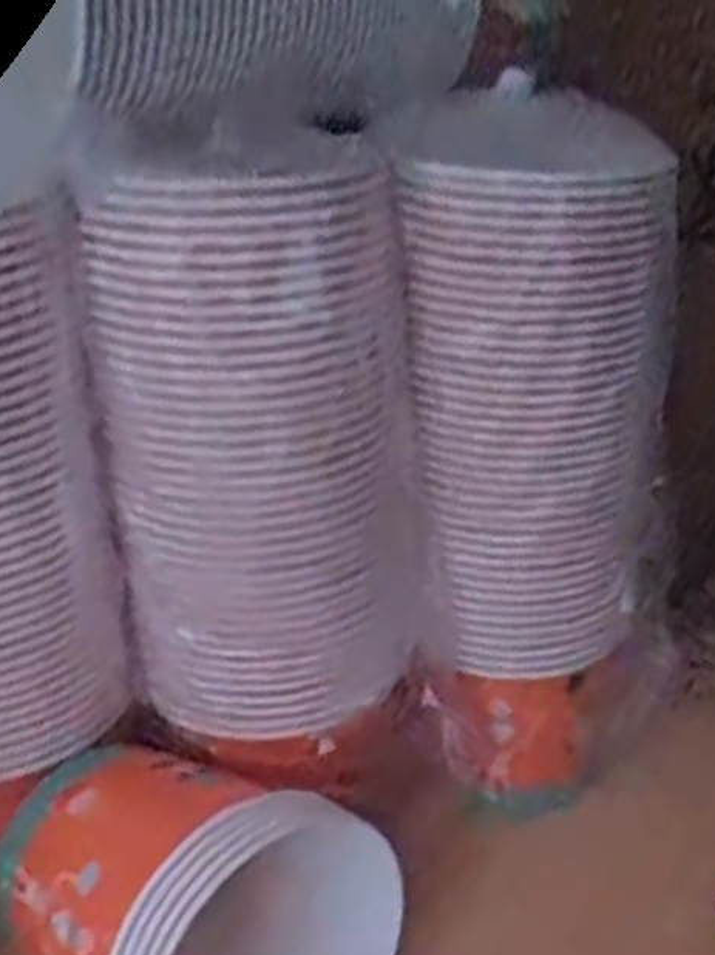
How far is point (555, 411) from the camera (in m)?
0.621
